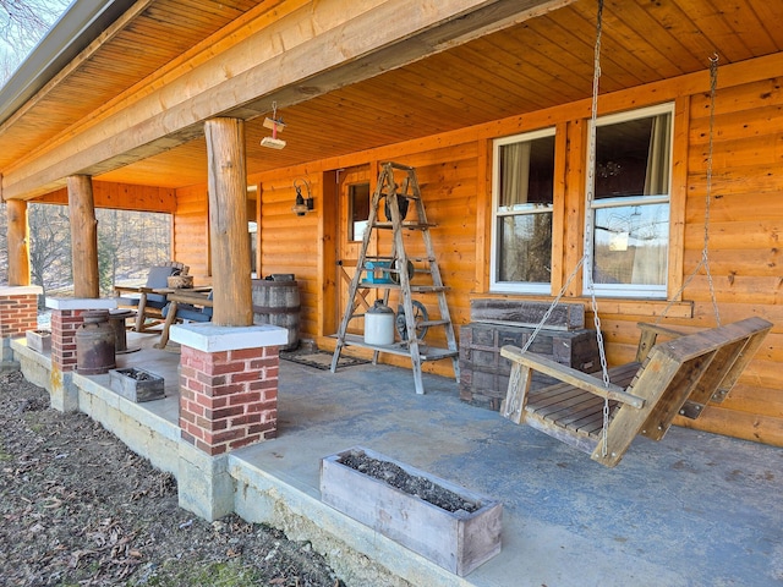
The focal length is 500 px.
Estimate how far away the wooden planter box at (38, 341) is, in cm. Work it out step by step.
Edge pixels: (26, 341), (51, 341)
Real size ≈ 28.1 cm
Apparent size = 51 − 26 = 25 px
Distance from the camera = focal length × real size ÷ apparent size = 500 × 28.1 ÷ 25 = 562.0 cm
